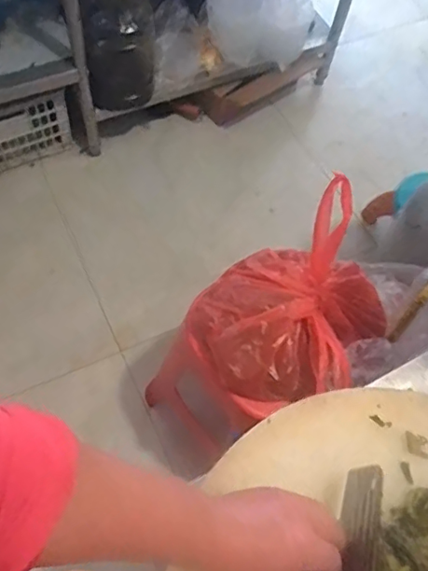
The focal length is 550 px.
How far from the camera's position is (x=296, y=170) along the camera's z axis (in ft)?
7.11

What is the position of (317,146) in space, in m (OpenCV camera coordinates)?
(0.403, -0.541, 2.149)

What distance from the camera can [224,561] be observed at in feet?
1.30

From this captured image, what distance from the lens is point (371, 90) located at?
6.791ft

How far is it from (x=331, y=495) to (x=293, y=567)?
0.340 feet

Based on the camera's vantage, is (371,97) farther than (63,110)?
Yes

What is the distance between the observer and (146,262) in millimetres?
1585

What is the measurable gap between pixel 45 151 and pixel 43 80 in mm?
285

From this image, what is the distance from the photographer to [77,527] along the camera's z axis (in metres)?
0.36

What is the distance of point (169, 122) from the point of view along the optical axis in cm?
189.5

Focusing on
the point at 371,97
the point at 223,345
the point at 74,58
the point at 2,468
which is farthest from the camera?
the point at 371,97

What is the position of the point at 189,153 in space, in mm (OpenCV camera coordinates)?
(-82, -443, 1826)

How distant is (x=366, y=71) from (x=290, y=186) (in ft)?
2.23

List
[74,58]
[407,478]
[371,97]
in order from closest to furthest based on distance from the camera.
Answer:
[407,478] → [74,58] → [371,97]

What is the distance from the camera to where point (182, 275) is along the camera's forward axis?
5.123 feet

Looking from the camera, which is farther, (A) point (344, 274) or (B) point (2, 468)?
(A) point (344, 274)

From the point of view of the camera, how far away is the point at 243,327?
88.7 cm

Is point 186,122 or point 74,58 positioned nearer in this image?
point 74,58

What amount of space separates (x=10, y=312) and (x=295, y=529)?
1.18m

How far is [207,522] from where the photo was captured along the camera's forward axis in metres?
0.40

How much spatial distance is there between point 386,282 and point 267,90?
1.11 meters

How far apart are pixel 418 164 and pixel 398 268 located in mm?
1150

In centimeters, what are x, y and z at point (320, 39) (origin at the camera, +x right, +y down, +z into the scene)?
(37.4, -86.8, 194.1)
